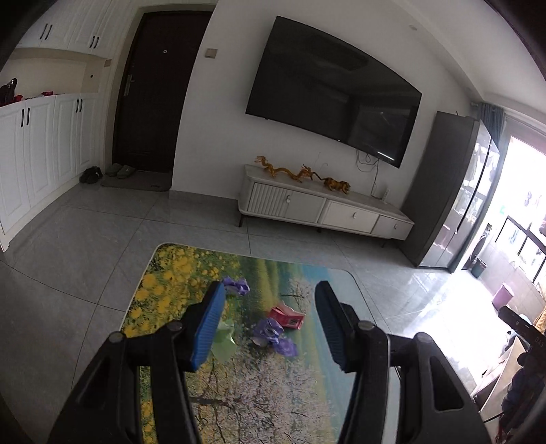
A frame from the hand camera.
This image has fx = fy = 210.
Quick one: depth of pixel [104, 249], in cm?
Its depth is about 96.6 centimetres.
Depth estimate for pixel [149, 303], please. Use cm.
I'd estimate 35.4 centimetres.
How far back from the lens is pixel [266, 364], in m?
Estimated at 0.320 metres.
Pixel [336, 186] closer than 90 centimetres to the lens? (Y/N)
N
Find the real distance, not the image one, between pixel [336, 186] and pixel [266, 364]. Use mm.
My estimate is 1617 millimetres.
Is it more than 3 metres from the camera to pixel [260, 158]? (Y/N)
N
